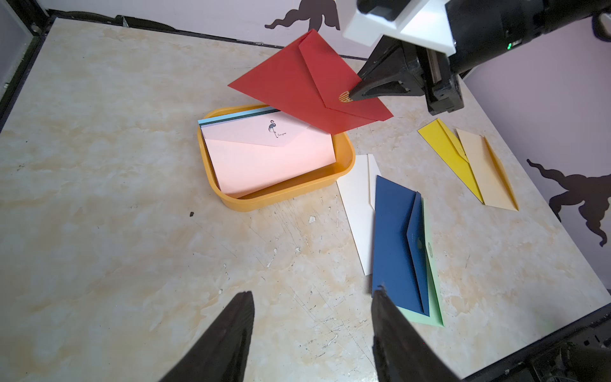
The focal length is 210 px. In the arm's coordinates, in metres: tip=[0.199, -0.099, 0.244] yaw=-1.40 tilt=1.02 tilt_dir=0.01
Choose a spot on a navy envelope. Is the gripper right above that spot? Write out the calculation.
Navy envelope: pixel (397, 269)
Going straight down, the gripper lands at: (266, 312)
Offset right in the picture: about 0.219 m
Offset up in the picture: about 0.060 m
Picture right, in the arm's axes = (cos(yaw), sin(yaw)) = (cos(-1.40), sin(-1.40)) = (0.170, -0.985)
Picture up, in the arm's axes = (-sin(yaw), cos(yaw)) = (0.985, 0.170)
Move = offset right * picture right + offset up * picture up = 0.219 * (0.170, -0.985) + 0.060 * (0.985, 0.170) = (0.096, -0.206) m
Target = tip + move = (0.199, -0.099) + (0.096, -0.206) = (0.295, -0.305) m
Length of the move = sqrt(0.096^2 + (-0.206)^2) = 0.227 m
Lined up (within 0.02 m)? 0.227 >= 0.02, so no
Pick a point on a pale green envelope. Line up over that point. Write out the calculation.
Pale green envelope: pixel (433, 299)
Going straight down, the gripper lands at: (266, 312)
Offset right in the picture: about 0.283 m
Offset up in the picture: about 0.018 m
Picture right, in the arm's axes = (cos(yaw), sin(yaw)) = (cos(-1.40), sin(-1.40)) = (0.170, -0.985)
Picture up, in the arm's axes = (-sin(yaw), cos(yaw)) = (0.985, 0.170)
Move = offset right * picture right + offset up * picture up = 0.283 * (0.170, -0.985) + 0.018 * (0.985, 0.170) = (0.066, -0.276) m
Target = tip + move = (0.199, -0.099) + (0.066, -0.276) = (0.265, -0.375) m
Length of the move = sqrt(0.066^2 + (-0.276)^2) = 0.284 m
Lined up before moving (within 0.02 m)? 0.284 >= 0.02, so no
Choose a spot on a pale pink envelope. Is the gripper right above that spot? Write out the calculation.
Pale pink envelope: pixel (251, 166)
Going straight down, the gripper lands at: (266, 312)
Offset right in the picture: about -0.043 m
Offset up in the picture: about 0.185 m
Picture right, in the arm's axes = (cos(yaw), sin(yaw)) = (cos(-1.40), sin(-1.40)) = (0.170, -0.985)
Picture up, in the arm's axes = (-sin(yaw), cos(yaw)) = (0.985, 0.170)
Move = offset right * picture right + offset up * picture up = -0.043 * (0.170, -0.985) + 0.185 * (0.985, 0.170) = (0.175, 0.074) m
Target = tip + move = (0.199, -0.099) + (0.175, 0.074) = (0.374, -0.025) m
Length of the move = sqrt(0.175^2 + 0.074^2) = 0.190 m
Lined up (within 0.02 m)? 0.190 >= 0.02, so no
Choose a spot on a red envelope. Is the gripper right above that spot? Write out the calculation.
Red envelope: pixel (304, 81)
Going straight down, the gripper lands at: (266, 312)
Offset right in the picture: about 0.007 m
Offset up in the picture: about 0.199 m
Picture right, in the arm's axes = (cos(yaw), sin(yaw)) = (cos(-1.40), sin(-1.40)) = (0.170, -0.985)
Picture up, in the arm's axes = (-sin(yaw), cos(yaw)) = (0.985, 0.170)
Move = offset right * picture right + offset up * picture up = 0.007 * (0.170, -0.985) + 0.199 * (0.985, 0.170) = (0.197, 0.027) m
Target = tip + move = (0.199, -0.099) + (0.197, 0.027) = (0.396, -0.072) m
Length of the move = sqrt(0.197^2 + 0.027^2) = 0.199 m
Lined up (within 0.02 m)? 0.199 >= 0.02, so no
